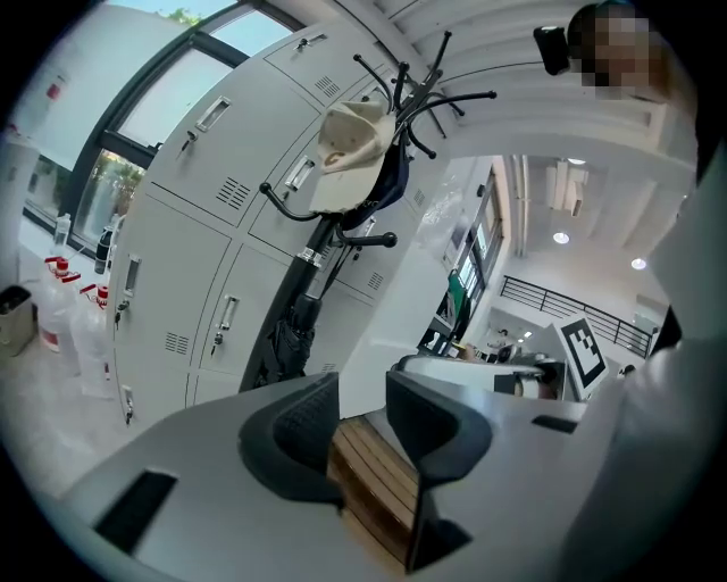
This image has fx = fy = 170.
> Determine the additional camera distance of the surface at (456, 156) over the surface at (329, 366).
around 0.66m
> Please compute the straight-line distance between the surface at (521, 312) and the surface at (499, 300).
around 0.85m
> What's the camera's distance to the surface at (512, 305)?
around 4.62m
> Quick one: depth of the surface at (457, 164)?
around 1.53m
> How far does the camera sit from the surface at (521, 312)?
around 4.37m
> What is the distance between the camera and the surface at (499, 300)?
around 4.95m
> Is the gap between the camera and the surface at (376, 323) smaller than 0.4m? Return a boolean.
false
